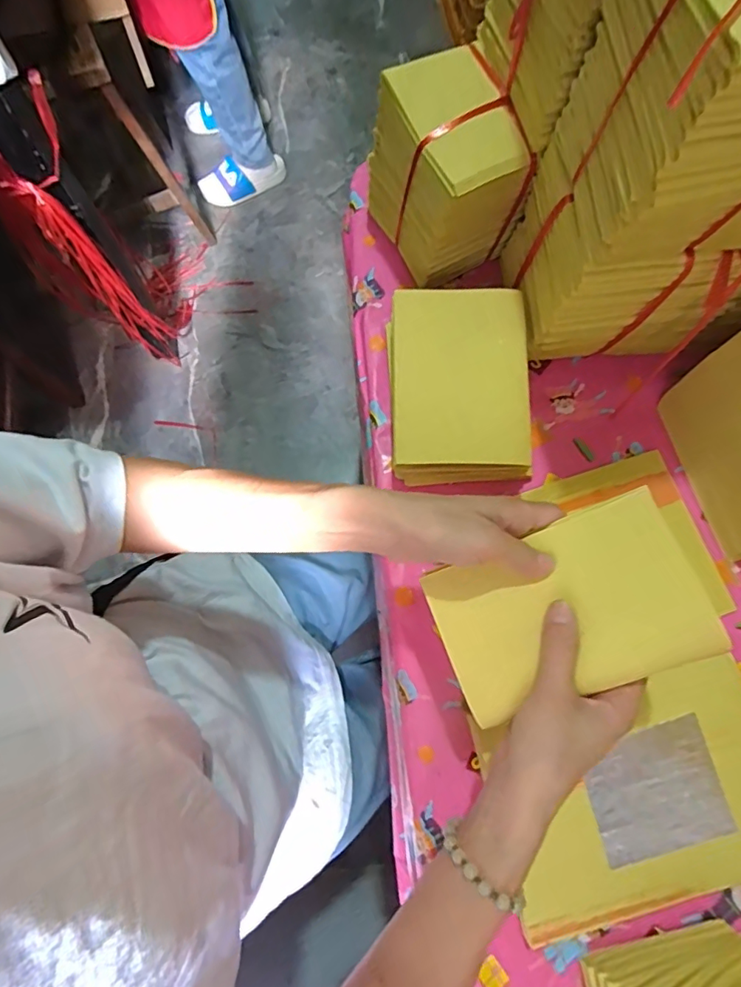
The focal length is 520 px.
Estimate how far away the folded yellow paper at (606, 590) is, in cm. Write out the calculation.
Edge pixels: (448, 657), (693, 567)
Real size ≈ 17.0 cm
Apparent size = √((693 - 448)² + (657 - 567)²) = 261 px
Distance from the camera = focal length × real size / apparent size = 520 × 17.0 / 261 = 33.9 cm
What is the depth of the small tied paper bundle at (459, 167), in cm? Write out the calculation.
Edge pixels: (445, 50), (445, 284)
Real size ≈ 21.4 cm
Apparent size = 284 - 50 = 234 px
Distance from the camera = focal length × real size / apparent size = 520 × 21.4 / 234 = 47.6 cm
